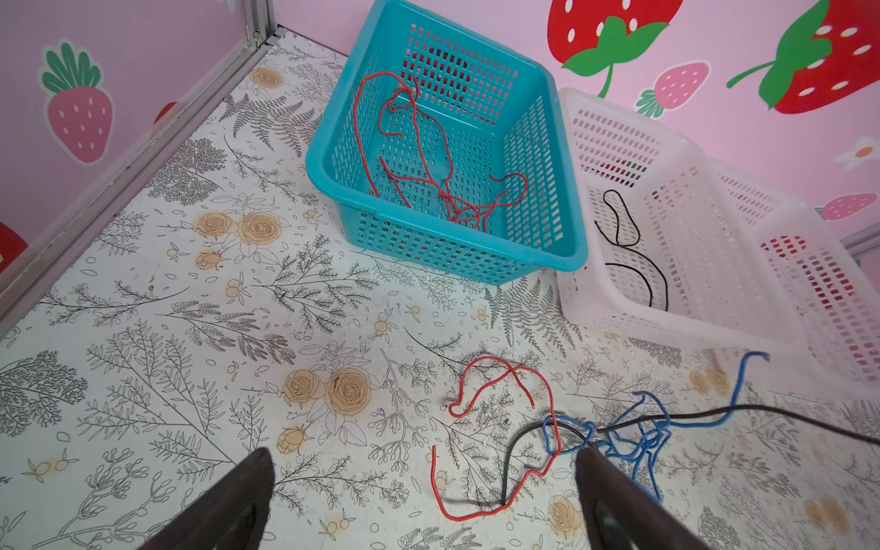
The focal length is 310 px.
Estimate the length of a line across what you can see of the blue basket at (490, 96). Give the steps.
Actual size: about 26.3 cm
Edges: (330, 101), (579, 208)
Apparent size = sqrt((579 - 330)^2 + (208 - 101)^2) = 271 px
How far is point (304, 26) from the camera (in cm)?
50.5
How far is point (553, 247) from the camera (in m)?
0.32
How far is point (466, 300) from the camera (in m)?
0.36
